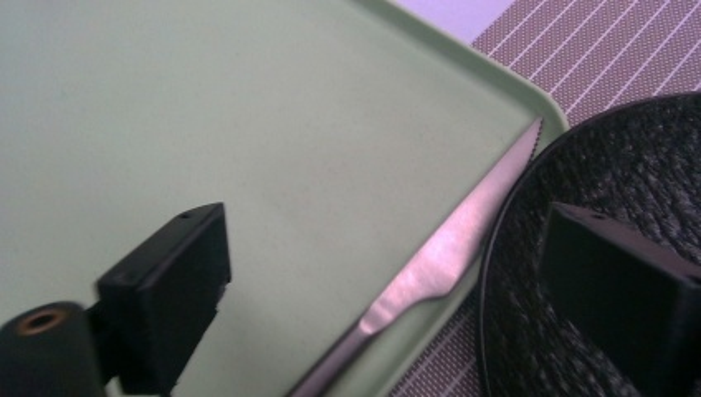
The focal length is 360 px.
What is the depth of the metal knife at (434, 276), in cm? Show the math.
True size ≈ 2.0 cm
Edges: (413, 257), (450, 290)
Apparent size = √((450 - 413)² + (290 - 257)²) = 50 px
Depth = focal length · true size / apparent size = 360 · 2.0 / 50 = 14.4 cm
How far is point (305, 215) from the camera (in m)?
0.170
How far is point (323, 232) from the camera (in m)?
0.166
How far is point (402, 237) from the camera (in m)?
0.163
